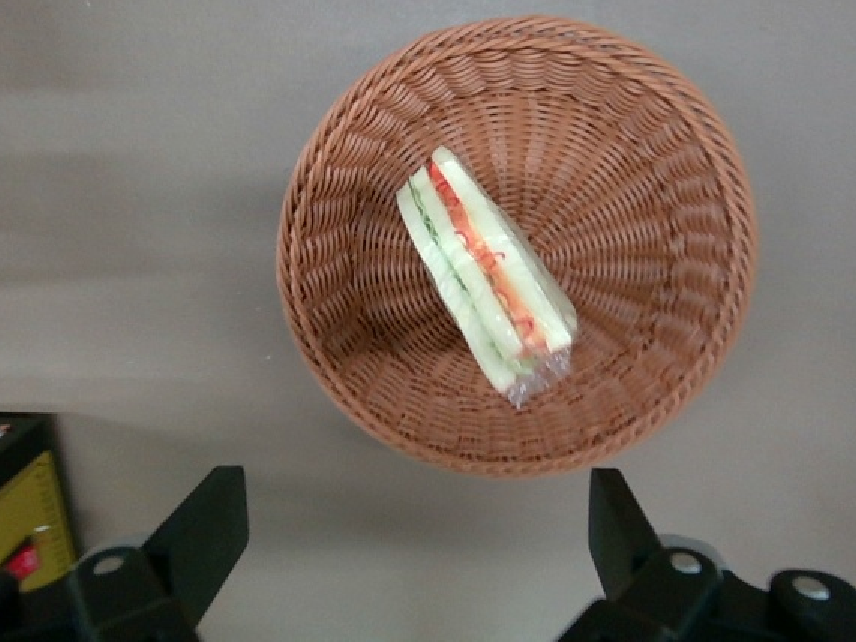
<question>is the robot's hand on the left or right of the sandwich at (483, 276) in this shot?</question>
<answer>left</answer>
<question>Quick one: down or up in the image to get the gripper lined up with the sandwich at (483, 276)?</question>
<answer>up</answer>
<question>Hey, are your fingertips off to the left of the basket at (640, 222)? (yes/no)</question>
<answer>yes</answer>
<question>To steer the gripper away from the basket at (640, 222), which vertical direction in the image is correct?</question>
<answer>down</answer>
